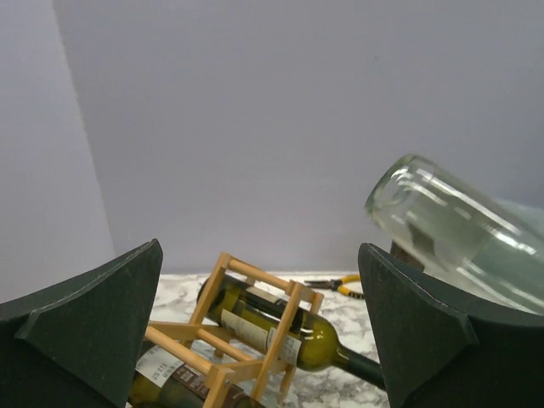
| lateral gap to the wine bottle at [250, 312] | Left by 28 mm |
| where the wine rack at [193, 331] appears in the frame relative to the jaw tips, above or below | Below |
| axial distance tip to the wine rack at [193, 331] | 76 mm |
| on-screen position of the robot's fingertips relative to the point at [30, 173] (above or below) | Below |
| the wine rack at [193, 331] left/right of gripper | Left |
